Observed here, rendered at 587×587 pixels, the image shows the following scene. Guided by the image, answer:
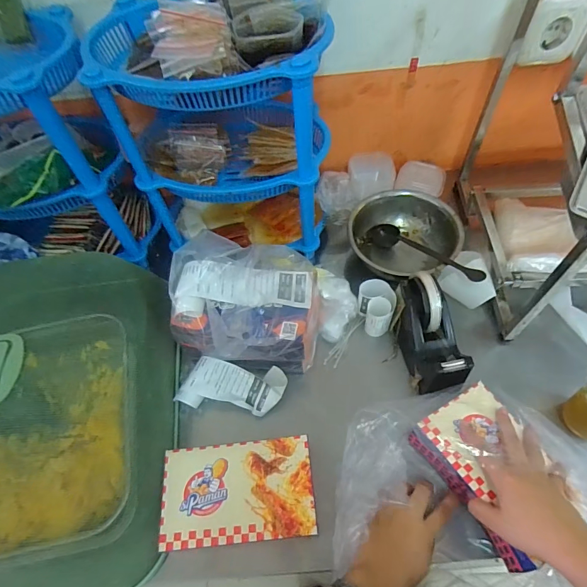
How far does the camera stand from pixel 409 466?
0.47 metres

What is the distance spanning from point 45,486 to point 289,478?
0.952ft

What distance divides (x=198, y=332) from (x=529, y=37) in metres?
0.60

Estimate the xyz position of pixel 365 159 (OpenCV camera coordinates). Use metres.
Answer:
(0.130, -0.235, 0.698)

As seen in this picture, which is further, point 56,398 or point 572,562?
point 56,398

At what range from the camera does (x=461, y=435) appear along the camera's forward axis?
0.42 meters

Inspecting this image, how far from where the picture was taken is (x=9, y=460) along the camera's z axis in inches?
17.89

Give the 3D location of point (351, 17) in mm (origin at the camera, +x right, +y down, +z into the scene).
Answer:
(82, -382, 570)

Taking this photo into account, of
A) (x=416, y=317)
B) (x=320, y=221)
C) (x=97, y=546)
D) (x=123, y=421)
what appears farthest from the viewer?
(x=320, y=221)

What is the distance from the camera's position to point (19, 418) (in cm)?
50.9

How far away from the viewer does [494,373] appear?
539 millimetres

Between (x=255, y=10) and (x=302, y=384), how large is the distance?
445 millimetres

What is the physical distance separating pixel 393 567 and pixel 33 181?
638 millimetres

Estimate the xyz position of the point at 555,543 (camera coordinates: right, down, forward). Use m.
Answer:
(0.232, 0.223, 0.306)

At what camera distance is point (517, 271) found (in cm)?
55.3

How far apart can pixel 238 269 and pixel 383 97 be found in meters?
0.40

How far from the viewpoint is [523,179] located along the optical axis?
953mm

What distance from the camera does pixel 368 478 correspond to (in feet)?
1.45

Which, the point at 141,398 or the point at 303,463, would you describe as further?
the point at 141,398

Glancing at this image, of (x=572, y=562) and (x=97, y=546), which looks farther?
(x=97, y=546)

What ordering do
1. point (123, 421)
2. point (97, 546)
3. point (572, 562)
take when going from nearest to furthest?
point (572, 562) < point (97, 546) < point (123, 421)

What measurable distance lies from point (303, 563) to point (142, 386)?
0.31 metres

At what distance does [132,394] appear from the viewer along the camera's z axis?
49.4 cm
